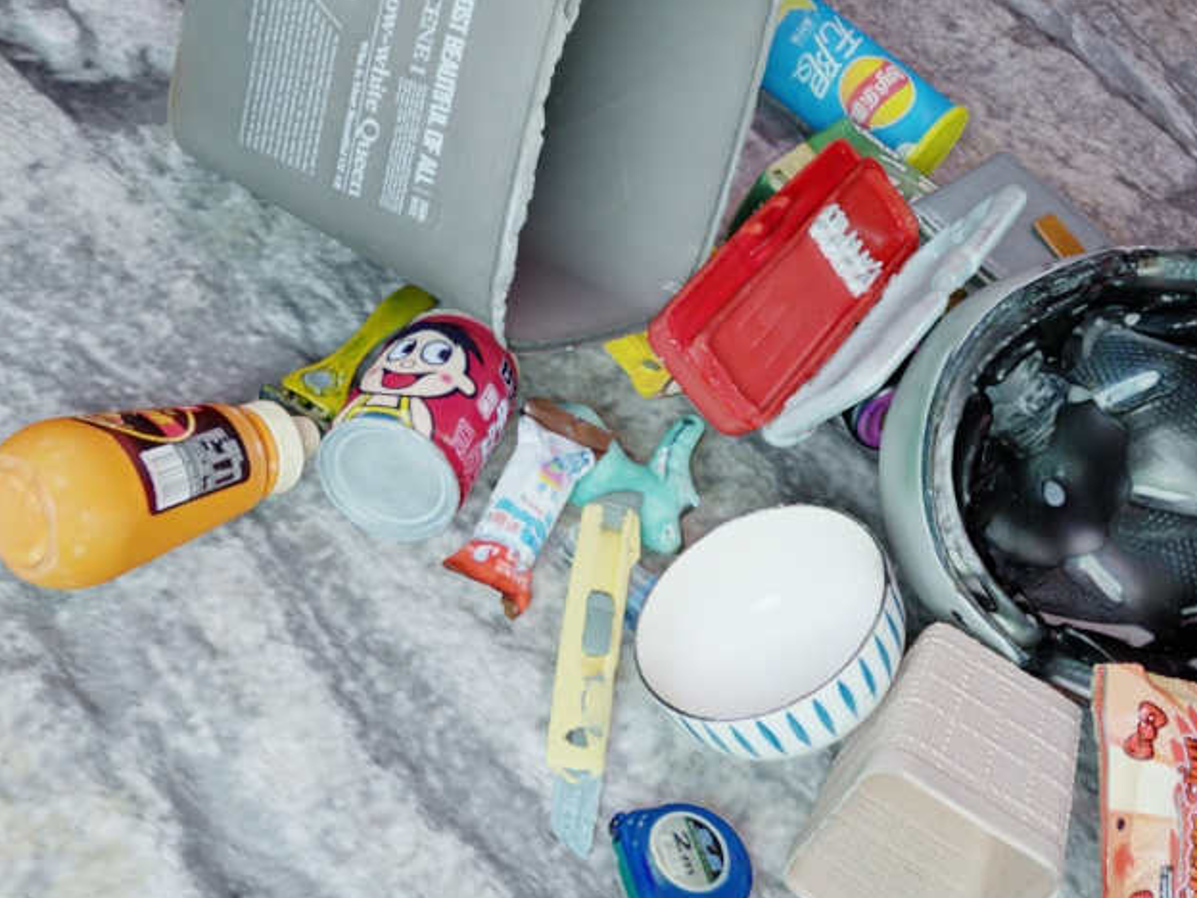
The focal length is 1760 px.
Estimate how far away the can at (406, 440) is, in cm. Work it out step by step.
Edge pixels: (477, 320), (358, 527)
Actual size across the view ≈ 10.6 cm
Apparent size = √((477 − 358)² + (527 − 320)²) = 239 px
Distance = focal length × actual size / apparent size = 1760 × 10.6 / 239 = 78.1 cm
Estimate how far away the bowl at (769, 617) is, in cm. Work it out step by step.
Edge pixels: (634, 635), (904, 635)
Actual size across the view ≈ 11.7 cm
Apparent size = 904 − 634 = 270 px
Distance = focal length × actual size / apparent size = 1760 × 11.7 / 270 = 76.3 cm
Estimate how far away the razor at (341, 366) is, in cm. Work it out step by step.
Edge pixels: (288, 408), (435, 299)
Actual size across the view ≈ 8.7 cm
Apparent size = √((435 − 288)² + (408 − 299)²) = 183 px
Distance = focal length × actual size / apparent size = 1760 × 8.7 / 183 = 83.7 cm
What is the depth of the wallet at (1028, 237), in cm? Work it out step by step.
Edge pixels: (912, 203), (1111, 244)
Actual size across the view ≈ 11.5 cm
Apparent size = √((1111 − 912)² + (244 − 203)²) = 203 px
Distance = focal length × actual size / apparent size = 1760 × 11.5 / 203 = 99.7 cm
